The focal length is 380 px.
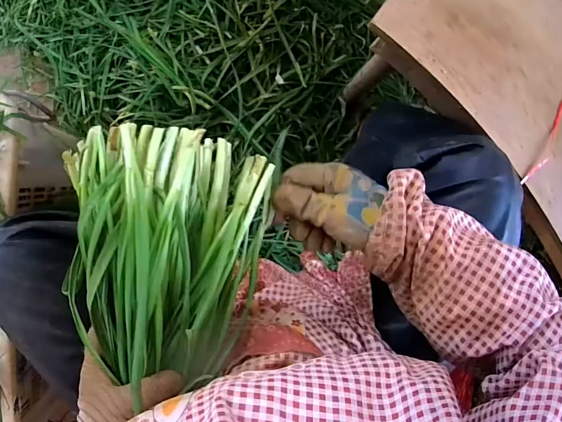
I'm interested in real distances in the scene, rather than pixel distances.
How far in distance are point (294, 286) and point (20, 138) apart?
39.6 centimetres

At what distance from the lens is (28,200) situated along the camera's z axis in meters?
0.477

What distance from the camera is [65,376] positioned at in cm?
31.6

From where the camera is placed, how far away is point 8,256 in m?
0.296

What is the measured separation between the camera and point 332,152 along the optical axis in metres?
0.770

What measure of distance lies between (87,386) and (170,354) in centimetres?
8.4

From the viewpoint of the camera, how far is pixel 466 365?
12.50 inches

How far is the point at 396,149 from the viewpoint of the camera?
19.26 inches

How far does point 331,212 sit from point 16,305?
31.1 cm

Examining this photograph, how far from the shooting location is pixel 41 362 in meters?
0.308

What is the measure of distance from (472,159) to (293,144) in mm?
397

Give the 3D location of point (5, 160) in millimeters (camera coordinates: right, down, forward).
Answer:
(-335, -73, 377)

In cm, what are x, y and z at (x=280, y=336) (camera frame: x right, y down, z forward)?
(0.3, 10.7, 31.7)

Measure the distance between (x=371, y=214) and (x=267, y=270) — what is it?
0.327 meters

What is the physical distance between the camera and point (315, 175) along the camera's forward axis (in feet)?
1.050

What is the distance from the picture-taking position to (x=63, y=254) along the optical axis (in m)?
0.322

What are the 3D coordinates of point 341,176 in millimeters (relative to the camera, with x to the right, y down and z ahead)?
(52, -28, 315)

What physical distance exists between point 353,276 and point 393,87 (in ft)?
1.696
